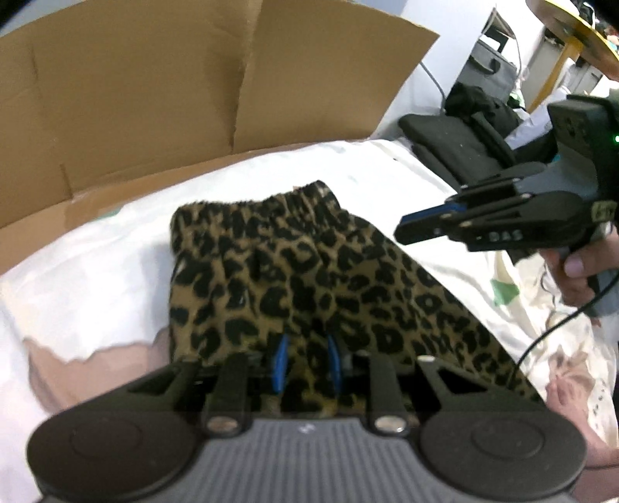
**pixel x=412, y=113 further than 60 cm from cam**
No

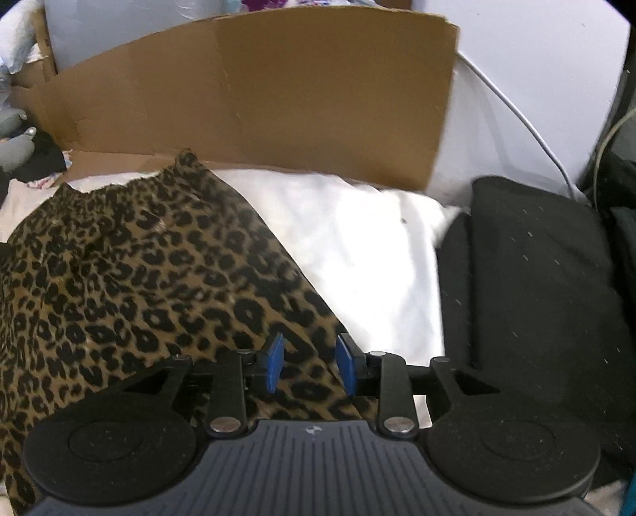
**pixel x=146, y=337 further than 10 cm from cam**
Yes

